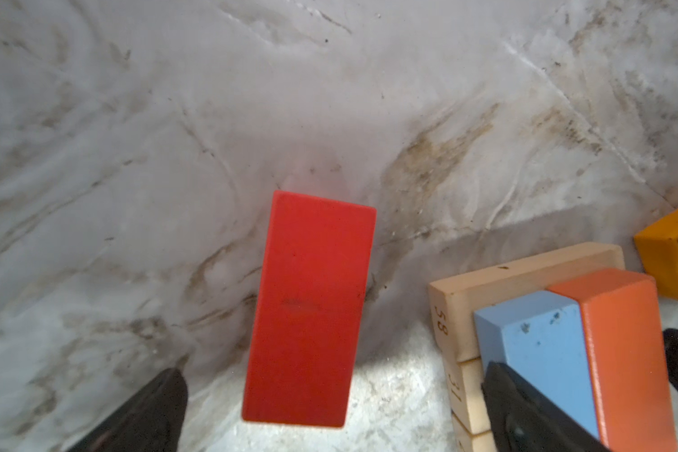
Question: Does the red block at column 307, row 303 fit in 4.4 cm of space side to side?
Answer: Yes

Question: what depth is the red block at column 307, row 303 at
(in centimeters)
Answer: ~9.1 cm

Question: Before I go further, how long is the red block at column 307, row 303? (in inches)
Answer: ~2.5 in

